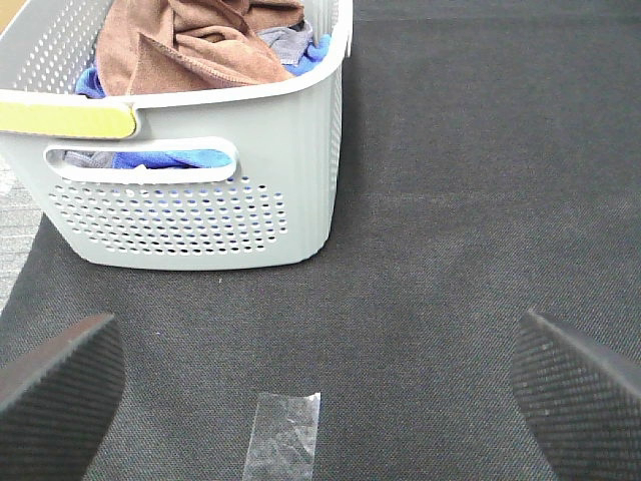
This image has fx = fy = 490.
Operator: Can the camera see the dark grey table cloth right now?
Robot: Yes.
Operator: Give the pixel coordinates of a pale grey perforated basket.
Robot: (201, 215)
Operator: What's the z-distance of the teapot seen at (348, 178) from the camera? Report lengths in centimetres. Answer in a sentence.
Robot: This photo doesn't show any teapot.
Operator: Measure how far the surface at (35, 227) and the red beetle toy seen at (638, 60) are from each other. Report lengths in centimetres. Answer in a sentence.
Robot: I can't find the red beetle toy in this picture.
